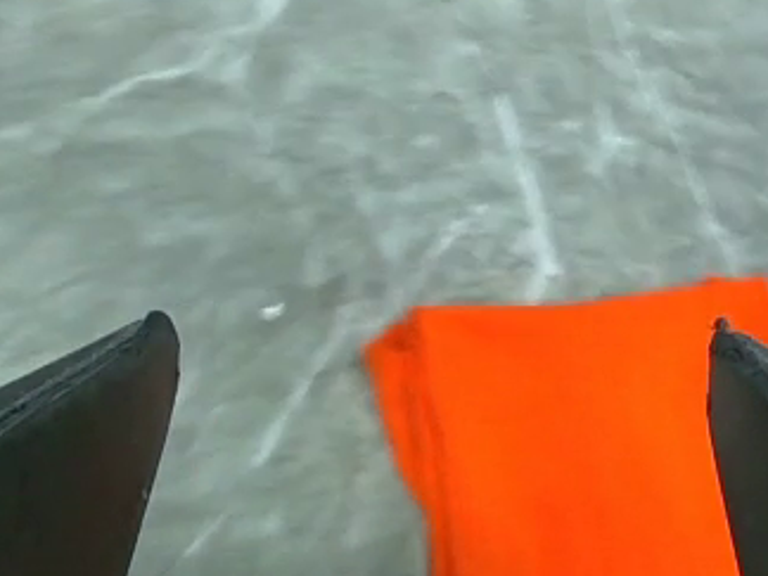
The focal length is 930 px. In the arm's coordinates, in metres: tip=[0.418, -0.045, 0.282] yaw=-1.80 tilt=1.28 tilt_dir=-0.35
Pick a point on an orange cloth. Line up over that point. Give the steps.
Orange cloth: pixel (551, 432)
Spot straight below the gripper: (205, 493)
Error right in the image ≈ 0.152 m
Error up in the image ≈ 0.035 m
Image right, in the arm's axes = (cos(yaw), sin(yaw)) = (cos(-1.80), sin(-1.80)) = (-0.227, -0.974)
Image up, in the arm's axes = (-sin(yaw), cos(yaw)) = (0.974, -0.227)
Move = error right · image right + error up · image up = 0.152 · (-0.227, -0.974) + 0.035 · (0.974, -0.227) = (0.000, -0.156) m
Goal = tip + move = (0.418, -0.045) + (0.000, -0.156) = (0.418, -0.201) m
Length of the move = √(0.000² + (-0.156)²) = 0.156 m
Lined up to begin with (within 0.02 m)? 0.156 ≥ 0.02, so no
